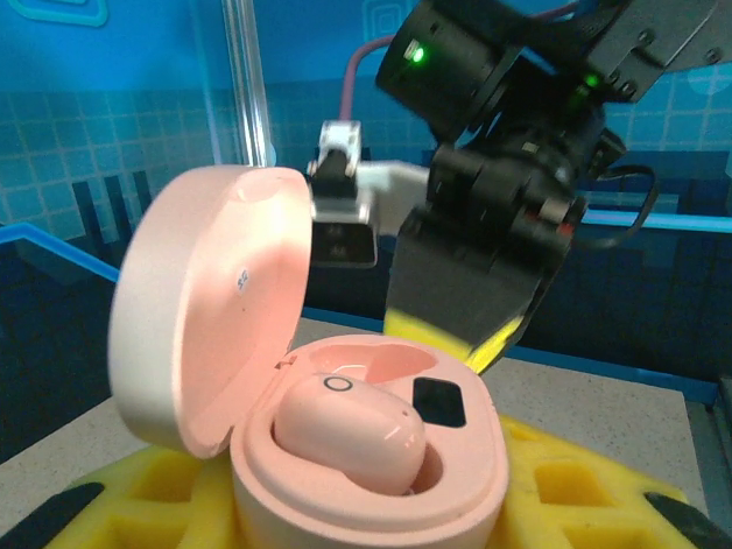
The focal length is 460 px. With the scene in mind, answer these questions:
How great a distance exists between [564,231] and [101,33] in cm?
63.7

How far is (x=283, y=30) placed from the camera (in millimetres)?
721

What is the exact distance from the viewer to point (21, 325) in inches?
20.76

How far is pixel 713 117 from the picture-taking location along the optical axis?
51.0 centimetres

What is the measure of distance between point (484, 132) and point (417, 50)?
5.4 cm

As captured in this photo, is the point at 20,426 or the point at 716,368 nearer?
the point at 20,426

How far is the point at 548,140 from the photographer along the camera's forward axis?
0.22 m

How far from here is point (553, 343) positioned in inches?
27.05

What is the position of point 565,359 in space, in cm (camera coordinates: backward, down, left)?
(-67.5, 12.7, -29.9)

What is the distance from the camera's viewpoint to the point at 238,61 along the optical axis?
0.74m

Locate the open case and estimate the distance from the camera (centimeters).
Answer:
(342, 513), 4.9 centimeters

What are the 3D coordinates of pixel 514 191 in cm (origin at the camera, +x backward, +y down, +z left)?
(-17.1, -3.1, -5.6)

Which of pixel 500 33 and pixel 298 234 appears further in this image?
pixel 500 33

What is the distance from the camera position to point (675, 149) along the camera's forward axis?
536 mm

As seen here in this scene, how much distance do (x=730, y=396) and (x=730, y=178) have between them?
26.4 cm

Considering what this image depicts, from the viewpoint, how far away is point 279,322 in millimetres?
93

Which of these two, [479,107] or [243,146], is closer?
[479,107]

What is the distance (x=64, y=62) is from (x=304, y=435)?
65.1 centimetres
